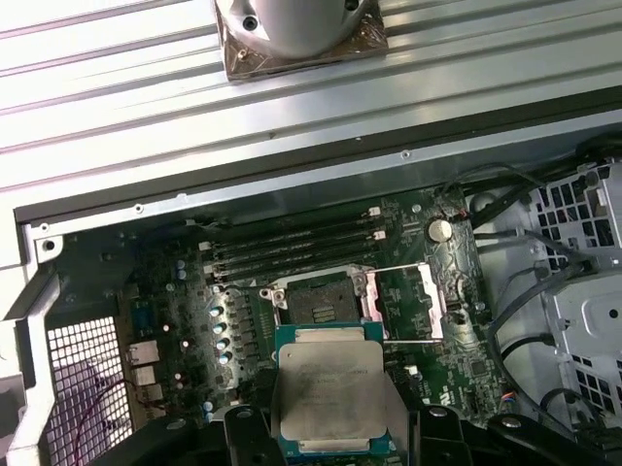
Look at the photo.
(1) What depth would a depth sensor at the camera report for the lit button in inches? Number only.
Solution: not in the image
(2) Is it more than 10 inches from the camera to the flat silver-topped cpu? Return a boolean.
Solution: false
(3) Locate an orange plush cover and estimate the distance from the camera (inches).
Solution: not in view
